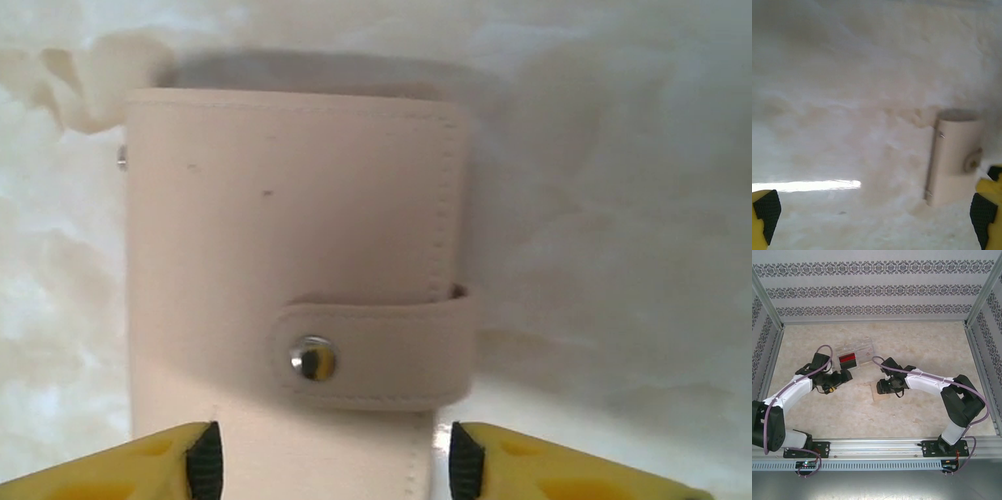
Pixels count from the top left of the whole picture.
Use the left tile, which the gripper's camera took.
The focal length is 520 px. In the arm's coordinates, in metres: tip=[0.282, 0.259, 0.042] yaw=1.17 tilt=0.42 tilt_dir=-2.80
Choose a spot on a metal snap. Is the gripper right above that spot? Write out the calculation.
Metal snap: pixel (312, 359)
Spot straight below the gripper: (353, 417)
Offset right in the image ≈ -0.009 m
Offset up in the image ≈ 0.013 m
Image right, in the arm's axes = (cos(yaw), sin(yaw)) = (cos(1.17), sin(1.17)) = (0.390, 0.921)
Image up, in the arm's axes = (-sin(yaw), cos(yaw)) = (-0.921, 0.390)
Move = offset right · image right + offset up · image up = -0.009 · (0.390, 0.921) + 0.013 · (-0.921, 0.390) = (-0.015, -0.003) m
Goal = tip + move = (0.282, 0.259) + (-0.015, -0.003) = (0.267, 0.256) m
Length of the move = √((-0.015)² + (-0.003)²) = 0.015 m
Lined up (within 0.02 m)? 0.015 < 0.02, so yes
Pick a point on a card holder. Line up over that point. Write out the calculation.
Card holder: pixel (295, 274)
Spot straight below the gripper: (353, 417)
Offset right in the image ≈ -0.012 m
Offset up in the image ≈ 0.029 m
Image right, in the arm's axes = (cos(yaw), sin(yaw)) = (cos(1.17), sin(1.17)) = (0.390, 0.921)
Image up, in the arm's axes = (-sin(yaw), cos(yaw)) = (-0.921, 0.390)
Move = offset right · image right + offset up · image up = -0.012 · (0.390, 0.921) + 0.029 · (-0.921, 0.390) = (-0.031, 0.000) m
Goal = tip + move = (0.282, 0.259) + (-0.031, 0.000) = (0.251, 0.259) m
Length of the move = √((-0.031)² + 0.000²) = 0.031 m
Already lined up (within 0.02 m)? 0.031 ≥ 0.02, so no
